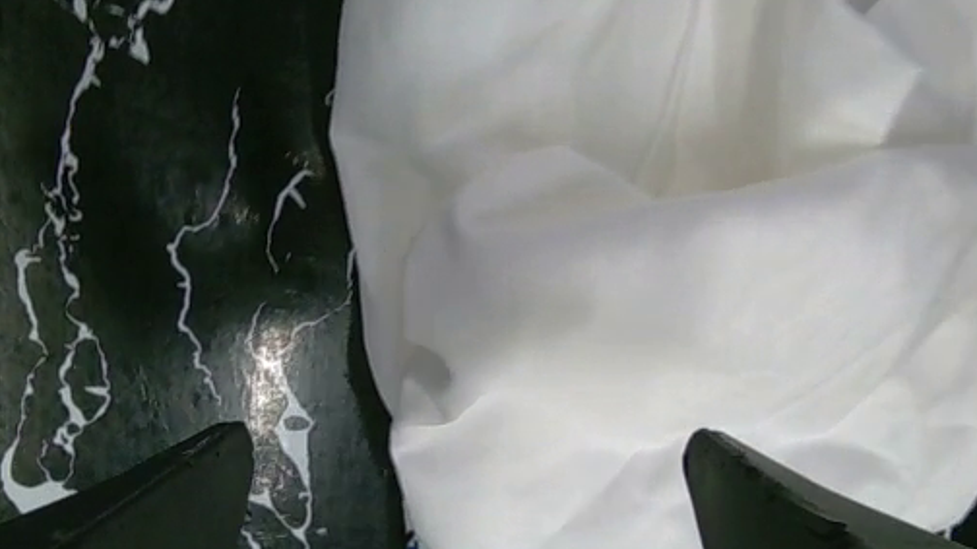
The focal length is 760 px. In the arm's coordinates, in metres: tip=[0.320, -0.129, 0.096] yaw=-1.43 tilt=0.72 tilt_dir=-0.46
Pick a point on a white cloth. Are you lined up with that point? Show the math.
White cloth: at (691, 169)
Spot straight below the gripper: (350, 347)
Offset right in the image ≈ 0.108 m
Offset up in the image ≈ 0.049 m
Image right, in the arm's axes = (cos(yaw), sin(yaw)) = (cos(-1.43), sin(-1.43)) = (0.140, -0.990)
Image up, in the arm's axes = (-sin(yaw), cos(yaw)) = (0.990, 0.140)
Move = offset right · image right + offset up · image up = 0.108 · (0.140, -0.990) + 0.049 · (0.990, 0.140) = (0.064, -0.100) m
Goal = tip + move = (0.320, -0.129) + (0.064, -0.100) = (0.384, -0.229) m
Distance to move = √(0.064² + (-0.100)²) = 0.119 m
Lined up (within 0.02 m)? 0.119 ≥ 0.02, so no
